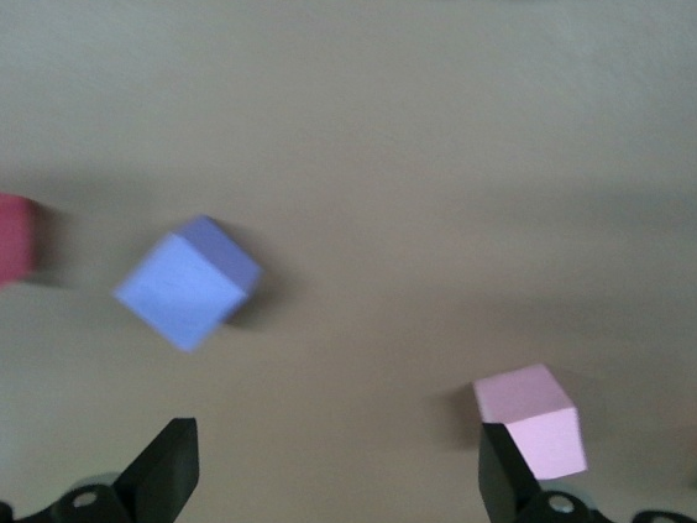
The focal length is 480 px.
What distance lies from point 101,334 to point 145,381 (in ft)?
0.173

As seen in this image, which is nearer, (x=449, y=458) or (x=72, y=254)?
(x=72, y=254)

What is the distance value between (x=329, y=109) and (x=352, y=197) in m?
0.064

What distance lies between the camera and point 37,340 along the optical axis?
40.1 centimetres

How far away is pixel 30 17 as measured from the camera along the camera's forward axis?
1.071 ft

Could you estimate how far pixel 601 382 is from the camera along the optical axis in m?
0.401

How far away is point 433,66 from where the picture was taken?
0.328 m

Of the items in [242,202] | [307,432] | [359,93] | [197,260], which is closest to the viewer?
[197,260]

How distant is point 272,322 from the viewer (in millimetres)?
390

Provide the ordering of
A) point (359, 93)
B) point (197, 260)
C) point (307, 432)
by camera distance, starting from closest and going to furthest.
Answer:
1. point (197, 260)
2. point (359, 93)
3. point (307, 432)

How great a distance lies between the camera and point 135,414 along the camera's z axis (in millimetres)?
421

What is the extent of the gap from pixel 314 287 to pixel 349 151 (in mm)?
109

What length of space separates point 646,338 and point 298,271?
29.4cm

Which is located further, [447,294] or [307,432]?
[307,432]

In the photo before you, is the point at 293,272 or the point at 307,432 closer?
the point at 293,272

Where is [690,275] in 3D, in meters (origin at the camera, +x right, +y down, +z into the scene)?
(0.274, 0.011, 0.369)

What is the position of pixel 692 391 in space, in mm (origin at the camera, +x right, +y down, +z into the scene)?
(301, 114, 402)

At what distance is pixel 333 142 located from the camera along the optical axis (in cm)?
34.5

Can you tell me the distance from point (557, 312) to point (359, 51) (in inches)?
9.92

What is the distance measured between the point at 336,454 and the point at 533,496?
34.4cm

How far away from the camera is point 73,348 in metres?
0.402

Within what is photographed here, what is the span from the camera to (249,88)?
1.102ft

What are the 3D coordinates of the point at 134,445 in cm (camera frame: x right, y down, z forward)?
(-19.0, 16.4, 43.0)
